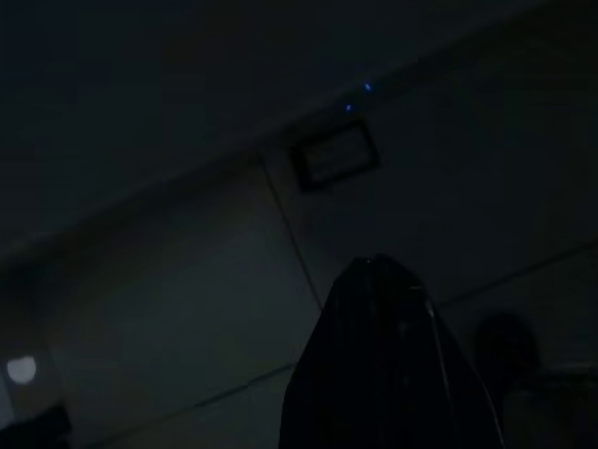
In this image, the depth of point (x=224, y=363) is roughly 69 cm.
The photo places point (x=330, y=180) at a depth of 66 cm.
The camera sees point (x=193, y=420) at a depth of 70 cm.
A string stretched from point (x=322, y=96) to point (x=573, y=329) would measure 39 cm.
